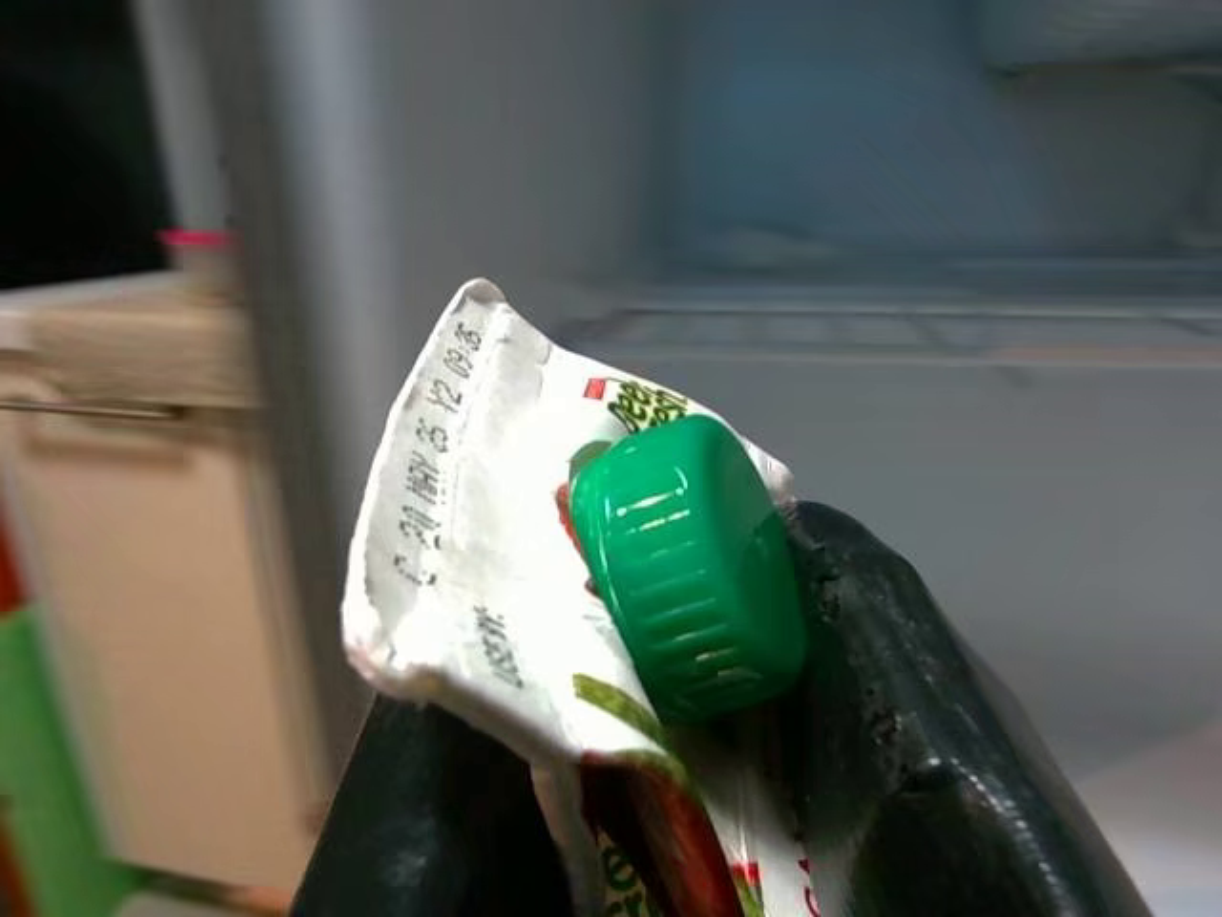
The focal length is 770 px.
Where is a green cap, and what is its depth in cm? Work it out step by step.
Location: (676, 520)
Edges: (640, 432), (749, 703)
Size in the image = √((749 − 640)² + (703 − 432)²) = 292 px
Physical size ≈ 2.7 cm
Depth = focal length × physical size / size in the image = 770 × 2.7 / 292 = 7.1 cm
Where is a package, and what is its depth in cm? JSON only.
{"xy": [472, 543], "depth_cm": 6.5}
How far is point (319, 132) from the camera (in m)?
0.147
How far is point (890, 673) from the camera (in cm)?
6.0
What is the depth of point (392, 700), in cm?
6.1
